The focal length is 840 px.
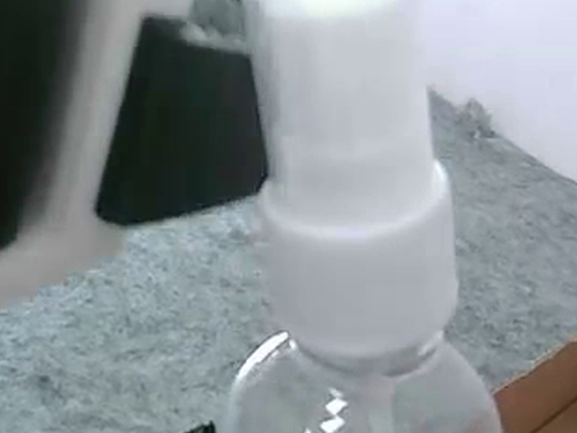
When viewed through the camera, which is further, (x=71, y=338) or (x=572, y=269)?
(x=572, y=269)

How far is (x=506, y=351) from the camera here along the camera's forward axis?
14.96 inches

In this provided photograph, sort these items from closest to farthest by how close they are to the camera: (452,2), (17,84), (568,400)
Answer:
1. (17,84)
2. (568,400)
3. (452,2)

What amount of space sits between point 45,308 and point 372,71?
26.1 centimetres

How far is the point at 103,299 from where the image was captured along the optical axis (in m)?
0.324

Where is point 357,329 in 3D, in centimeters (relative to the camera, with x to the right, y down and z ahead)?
(0.8, 1.2, 9.1)

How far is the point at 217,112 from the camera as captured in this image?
0.111 metres

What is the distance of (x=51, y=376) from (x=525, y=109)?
41.7 cm

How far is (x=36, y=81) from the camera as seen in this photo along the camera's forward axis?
0.093 m

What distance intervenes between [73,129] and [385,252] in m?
0.038

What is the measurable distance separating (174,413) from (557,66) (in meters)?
0.401

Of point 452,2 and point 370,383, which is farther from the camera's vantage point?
point 452,2

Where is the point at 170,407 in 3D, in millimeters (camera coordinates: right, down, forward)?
(-40, 65, 284)

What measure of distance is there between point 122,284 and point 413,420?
0.795 feet

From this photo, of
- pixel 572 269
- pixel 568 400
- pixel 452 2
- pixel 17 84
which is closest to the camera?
pixel 17 84

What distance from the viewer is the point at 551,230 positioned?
1.621 ft

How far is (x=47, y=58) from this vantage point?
0.093 meters

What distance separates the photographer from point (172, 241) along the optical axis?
35.8 centimetres

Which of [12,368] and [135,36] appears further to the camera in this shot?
[12,368]

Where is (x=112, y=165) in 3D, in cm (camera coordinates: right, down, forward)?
(-2.1, -0.6, 10.4)

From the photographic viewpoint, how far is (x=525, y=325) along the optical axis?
403mm

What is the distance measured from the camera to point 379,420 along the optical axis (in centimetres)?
10.2
